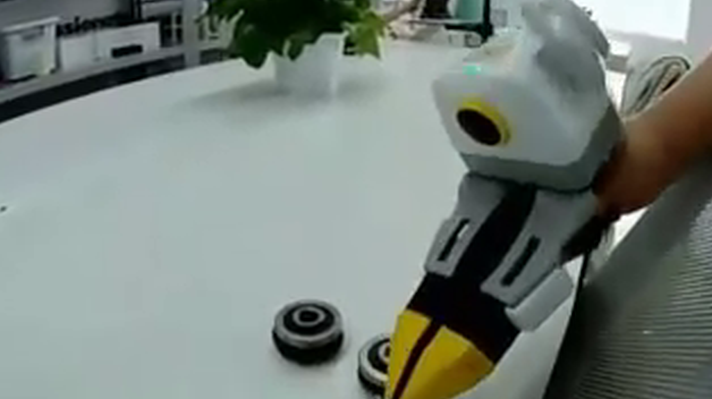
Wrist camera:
Before I do anything, I need to know how wide the metal wheel is. (in m) Use a full sentence. Answer: In reality, the metal wheel is 0.043 m wide.
Between the metal wheel and the potted plant, which is nearer the lens? Use a full sentence. Answer: For the potted plant versus the metal wheel, closer to the camera is the metal wheel.
